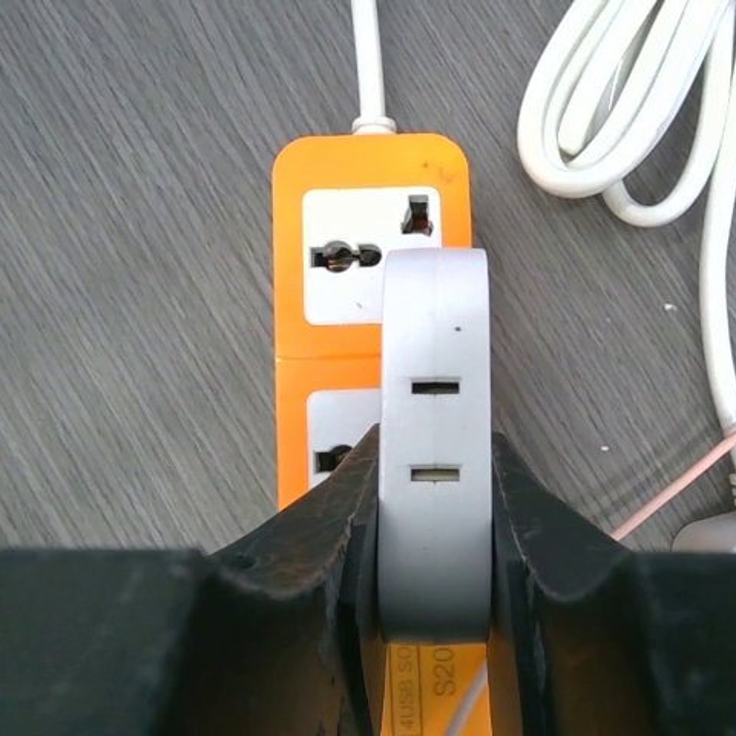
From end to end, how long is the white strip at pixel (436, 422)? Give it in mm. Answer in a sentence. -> Tip to tip, the white strip at pixel (436, 422) measures about 62 mm.
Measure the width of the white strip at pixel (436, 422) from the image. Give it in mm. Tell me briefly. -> The white strip at pixel (436, 422) is roughly 17 mm across.
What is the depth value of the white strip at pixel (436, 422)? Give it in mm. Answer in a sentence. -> From where the picture was taken, the white strip at pixel (436, 422) is about 103 mm away.
